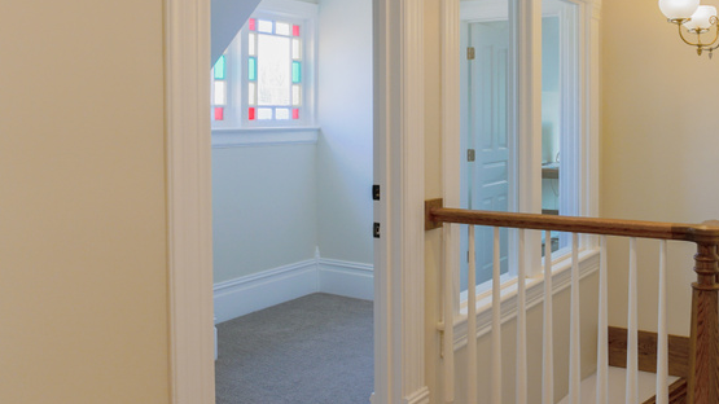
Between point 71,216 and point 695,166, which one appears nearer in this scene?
point 71,216

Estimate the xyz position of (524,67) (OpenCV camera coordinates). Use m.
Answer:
(0.81, -0.66, 3.59)

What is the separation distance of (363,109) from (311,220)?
2.97 ft

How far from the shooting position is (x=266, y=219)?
5305 millimetres

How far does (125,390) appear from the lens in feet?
6.15

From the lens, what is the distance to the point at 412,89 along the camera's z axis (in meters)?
2.64

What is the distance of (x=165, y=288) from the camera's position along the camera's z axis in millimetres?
1939

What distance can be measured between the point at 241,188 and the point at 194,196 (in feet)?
10.4

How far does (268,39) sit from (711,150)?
10.1ft

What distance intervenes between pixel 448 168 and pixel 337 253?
279cm

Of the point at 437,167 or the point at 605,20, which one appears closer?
the point at 437,167

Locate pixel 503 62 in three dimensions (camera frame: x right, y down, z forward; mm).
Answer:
(926, -897, 4725)

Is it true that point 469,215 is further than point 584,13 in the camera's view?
No

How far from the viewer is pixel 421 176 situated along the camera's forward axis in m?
2.72

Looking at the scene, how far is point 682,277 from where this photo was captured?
413 centimetres

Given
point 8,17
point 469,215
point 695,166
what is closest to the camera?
point 8,17

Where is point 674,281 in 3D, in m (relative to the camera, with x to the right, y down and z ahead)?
(1.81, 0.47, 4.18)

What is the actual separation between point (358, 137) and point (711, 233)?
3.52m

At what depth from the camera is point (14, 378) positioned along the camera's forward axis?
167 centimetres

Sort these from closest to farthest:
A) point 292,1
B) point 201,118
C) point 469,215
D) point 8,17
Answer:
point 8,17, point 201,118, point 469,215, point 292,1

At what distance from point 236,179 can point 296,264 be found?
83 centimetres

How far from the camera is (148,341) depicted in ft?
6.28

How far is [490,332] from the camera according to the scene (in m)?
3.29
